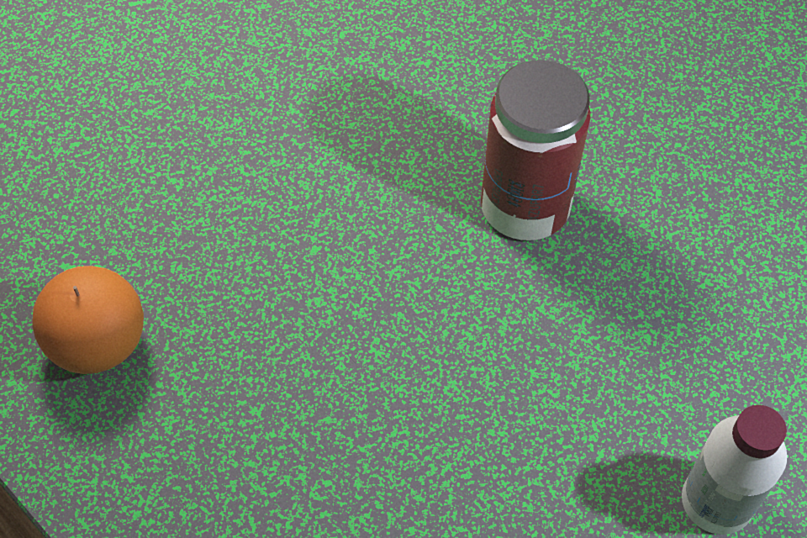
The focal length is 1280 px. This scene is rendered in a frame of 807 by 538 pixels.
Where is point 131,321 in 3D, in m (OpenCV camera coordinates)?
(-0.190, 0.037, 0.896)

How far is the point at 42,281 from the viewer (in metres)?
0.971

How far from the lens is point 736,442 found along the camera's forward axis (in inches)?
30.92

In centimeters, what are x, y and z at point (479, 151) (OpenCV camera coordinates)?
(6.2, -9.5, 103.7)

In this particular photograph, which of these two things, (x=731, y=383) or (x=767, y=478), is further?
(x=731, y=383)

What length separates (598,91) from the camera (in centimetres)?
107.0

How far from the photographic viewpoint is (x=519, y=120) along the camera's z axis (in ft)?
2.879

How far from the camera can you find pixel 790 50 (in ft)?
3.591

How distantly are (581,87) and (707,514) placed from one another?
0.995 ft

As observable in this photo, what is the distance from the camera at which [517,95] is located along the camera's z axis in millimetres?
889

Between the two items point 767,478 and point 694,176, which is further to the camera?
point 694,176

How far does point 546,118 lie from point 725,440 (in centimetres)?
24.7

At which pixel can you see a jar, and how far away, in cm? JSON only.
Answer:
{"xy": [534, 149], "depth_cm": 88.8}

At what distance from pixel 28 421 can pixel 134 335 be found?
0.099m

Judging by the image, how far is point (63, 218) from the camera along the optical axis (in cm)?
100.0

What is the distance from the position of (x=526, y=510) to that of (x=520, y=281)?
0.183 metres

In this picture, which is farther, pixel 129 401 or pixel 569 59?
pixel 569 59

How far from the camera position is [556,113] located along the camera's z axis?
0.881 meters
